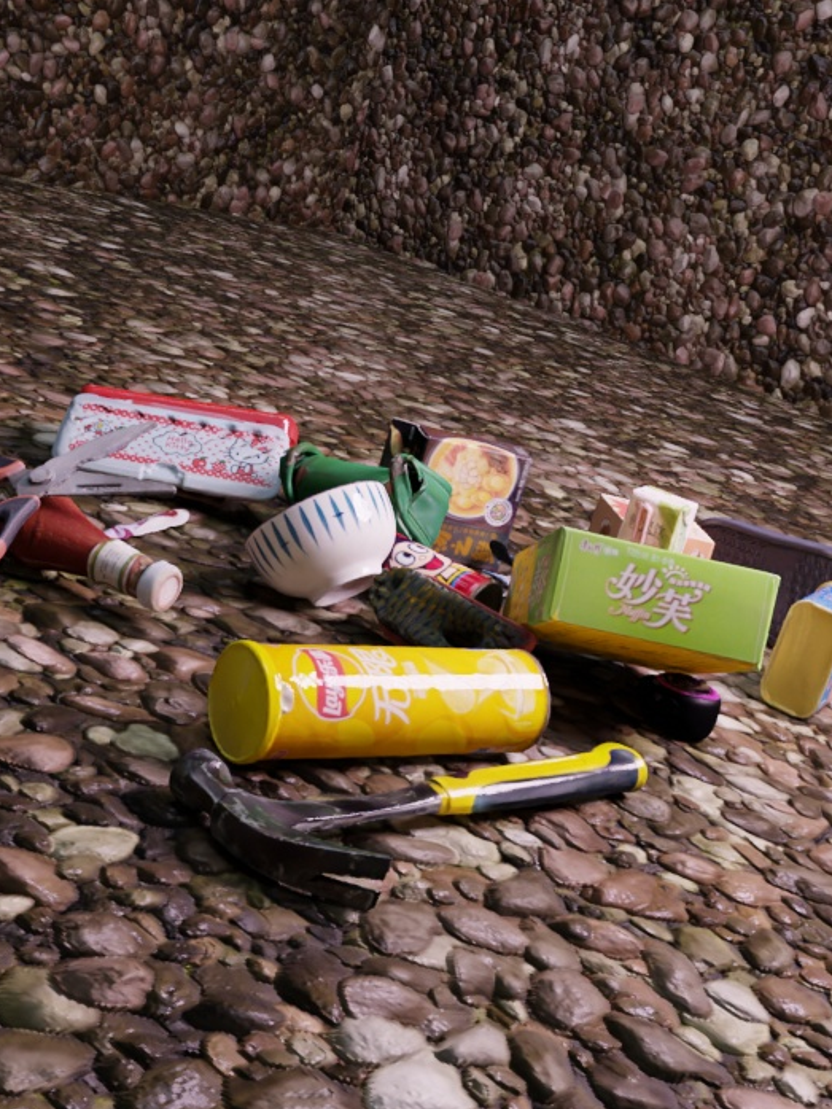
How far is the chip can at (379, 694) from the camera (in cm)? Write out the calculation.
Edge pixels: (208, 700), (549, 700)
Actual span across the view ~ 21.0 cm
Span in pixels = 549 - 208 = 341 px
Focal length ~ 1460 px
Distance from the camera = focal length * actual span / span in pixels = 1460 * 21.0 / 341 = 89.9 cm
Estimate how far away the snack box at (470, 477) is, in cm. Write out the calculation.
Edge pixels: (381, 458), (522, 494)
Actual span across the view ~ 13.2 cm
Span in pixels = sqrt((522 - 381)**2 + (494 - 458)**2) = 146 px
Distance from the camera = focal length * actual span / span in pixels = 1460 * 13.2 / 146 = 132.0 cm
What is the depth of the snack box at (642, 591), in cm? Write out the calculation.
Edge pixels: (513, 572), (770, 631)
Actual span across the view ~ 19.5 cm
Span in pixels = sqrt((770 - 513)**2 + (631 - 572)**2) = 264 px
Distance from the camera = focal length * actual span / span in pixels = 1460 * 19.5 / 264 = 107.8 cm
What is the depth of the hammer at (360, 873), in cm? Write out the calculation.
Edge pixels: (171, 784), (648, 778)
Actual span across the view ~ 27.7 cm
Span in pixels = sqrt((648 - 171)**2 + (784 - 778)**2) = 477 px
Distance from the camera = focal length * actual span / span in pixels = 1460 * 27.7 / 477 = 84.8 cm
